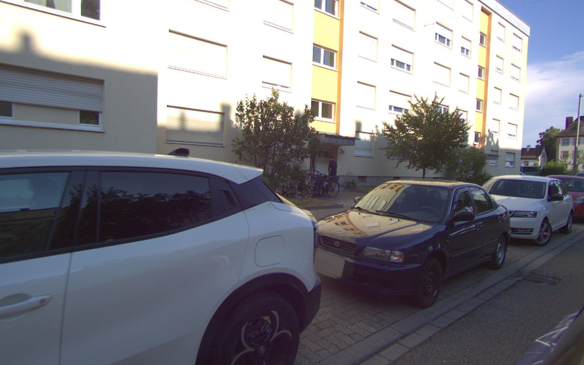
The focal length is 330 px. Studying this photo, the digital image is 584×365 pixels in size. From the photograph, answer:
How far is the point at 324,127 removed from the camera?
1780 centimetres

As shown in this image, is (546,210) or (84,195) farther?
(546,210)

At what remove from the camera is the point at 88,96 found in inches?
345

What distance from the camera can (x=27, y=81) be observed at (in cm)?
791

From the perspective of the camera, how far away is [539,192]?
867cm

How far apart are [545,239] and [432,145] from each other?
32.5 feet

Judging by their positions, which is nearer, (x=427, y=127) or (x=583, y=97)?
(x=427, y=127)

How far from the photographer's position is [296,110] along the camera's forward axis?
1622 cm

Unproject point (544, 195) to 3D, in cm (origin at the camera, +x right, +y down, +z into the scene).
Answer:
(570, 29, 766)

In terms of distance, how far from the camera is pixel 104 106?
8889 mm

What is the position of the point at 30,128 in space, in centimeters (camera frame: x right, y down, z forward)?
(-644, -129, 790)

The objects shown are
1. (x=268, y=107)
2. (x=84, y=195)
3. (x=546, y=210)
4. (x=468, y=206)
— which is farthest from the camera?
(x=268, y=107)

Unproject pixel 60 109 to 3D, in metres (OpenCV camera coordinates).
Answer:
(-6.34, -1.91, 8.81)

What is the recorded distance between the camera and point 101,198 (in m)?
1.65

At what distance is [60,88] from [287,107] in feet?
24.7

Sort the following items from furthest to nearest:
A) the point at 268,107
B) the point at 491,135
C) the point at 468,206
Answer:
the point at 491,135, the point at 268,107, the point at 468,206

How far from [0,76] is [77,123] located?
183 cm

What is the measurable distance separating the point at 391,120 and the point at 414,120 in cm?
413

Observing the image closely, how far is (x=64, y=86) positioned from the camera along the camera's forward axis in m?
8.39

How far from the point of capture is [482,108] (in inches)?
1154

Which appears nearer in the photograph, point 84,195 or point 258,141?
point 84,195

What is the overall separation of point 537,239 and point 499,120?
28559mm

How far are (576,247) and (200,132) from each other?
39.4 feet
